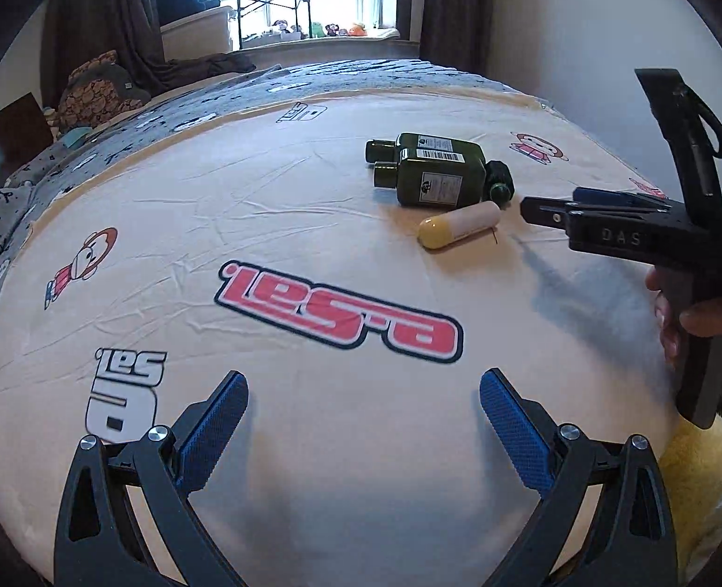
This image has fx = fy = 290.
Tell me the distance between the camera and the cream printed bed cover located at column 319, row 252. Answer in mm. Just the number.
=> 181
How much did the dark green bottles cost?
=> The photo doesn't show what the bottles cost, so I can't tell.
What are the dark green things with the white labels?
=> Small bottles with caps
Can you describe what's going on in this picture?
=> A gripper with blue pads faces a bed covered with a cream printed sheet, where some dark green bottles and a yellow-and-pink cylindrical object lie, while a hand holds a black device marked DAS on the right.
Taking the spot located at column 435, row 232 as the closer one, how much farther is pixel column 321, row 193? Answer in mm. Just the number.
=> 50
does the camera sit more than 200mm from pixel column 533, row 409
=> nope
